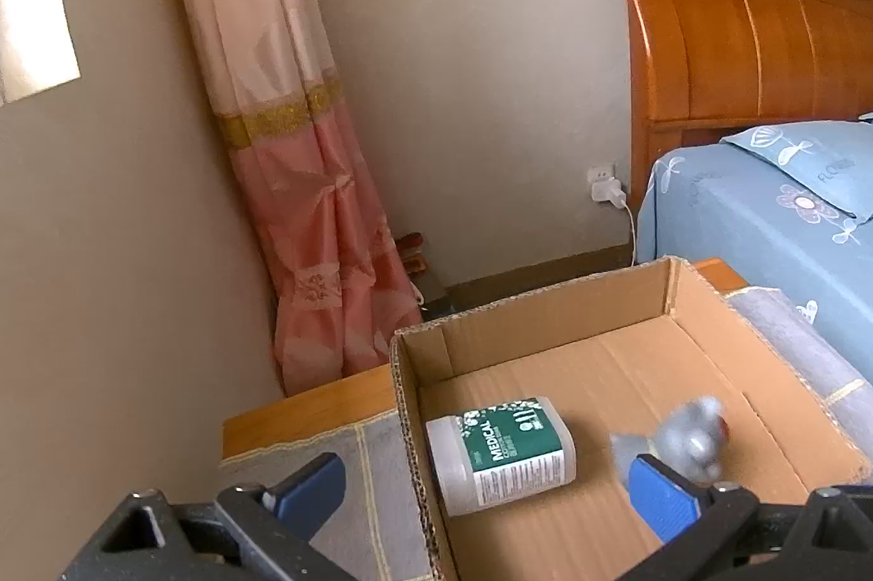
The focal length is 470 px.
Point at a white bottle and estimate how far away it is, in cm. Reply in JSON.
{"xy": [498, 454], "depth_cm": 26.9}
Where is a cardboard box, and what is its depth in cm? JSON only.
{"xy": [621, 346], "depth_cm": 39.8}
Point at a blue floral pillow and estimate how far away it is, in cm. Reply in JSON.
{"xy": [840, 159], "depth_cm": 78.4}
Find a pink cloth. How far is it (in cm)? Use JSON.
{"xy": [342, 286], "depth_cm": 83.9}
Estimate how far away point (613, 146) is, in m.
1.19
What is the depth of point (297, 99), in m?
0.62
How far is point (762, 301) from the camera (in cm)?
43.3
